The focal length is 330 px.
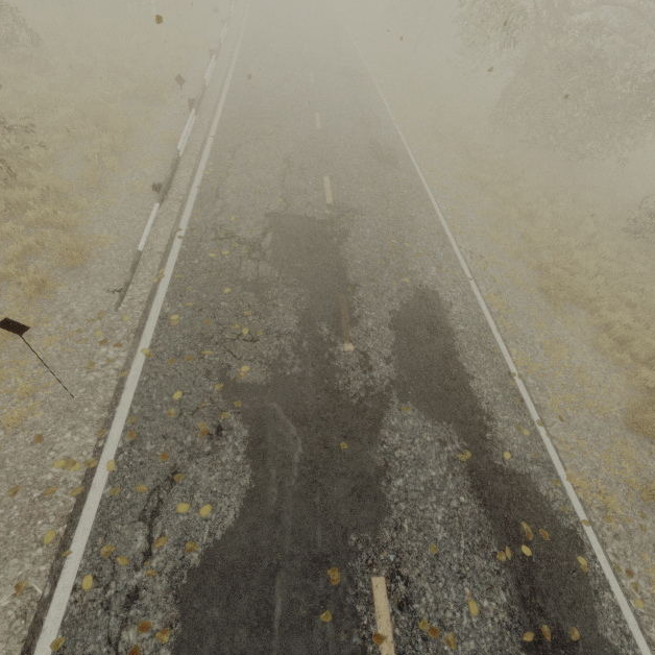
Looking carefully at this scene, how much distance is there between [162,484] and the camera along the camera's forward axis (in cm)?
450

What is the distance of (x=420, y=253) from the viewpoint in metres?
8.88

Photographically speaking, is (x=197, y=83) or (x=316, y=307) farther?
(x=197, y=83)

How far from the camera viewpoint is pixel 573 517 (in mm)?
5381

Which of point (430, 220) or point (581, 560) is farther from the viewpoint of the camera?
point (430, 220)

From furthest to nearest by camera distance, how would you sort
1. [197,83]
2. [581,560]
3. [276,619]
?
[197,83] → [581,560] → [276,619]

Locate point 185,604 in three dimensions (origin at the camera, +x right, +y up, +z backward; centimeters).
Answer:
(-162, -315, -380)

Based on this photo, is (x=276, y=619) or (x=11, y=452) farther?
(x=11, y=452)

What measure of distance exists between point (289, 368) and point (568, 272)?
8.13 meters

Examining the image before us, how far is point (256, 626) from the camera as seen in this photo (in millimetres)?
3782

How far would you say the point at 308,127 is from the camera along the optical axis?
12327mm

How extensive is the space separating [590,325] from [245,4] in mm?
30017

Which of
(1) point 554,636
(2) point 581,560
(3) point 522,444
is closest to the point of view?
(1) point 554,636

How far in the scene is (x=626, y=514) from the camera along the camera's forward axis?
578 cm

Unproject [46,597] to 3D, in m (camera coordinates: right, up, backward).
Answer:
(-3.12, -2.99, -3.71)

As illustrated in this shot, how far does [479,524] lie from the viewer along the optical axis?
16.2ft

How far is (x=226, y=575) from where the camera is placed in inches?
158

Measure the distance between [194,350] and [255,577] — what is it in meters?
3.47

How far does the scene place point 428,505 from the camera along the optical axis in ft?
16.2

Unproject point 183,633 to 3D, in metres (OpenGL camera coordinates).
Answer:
(-1.58, -3.34, -3.65)

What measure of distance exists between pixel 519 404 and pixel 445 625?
400cm

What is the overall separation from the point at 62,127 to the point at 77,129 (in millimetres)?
373
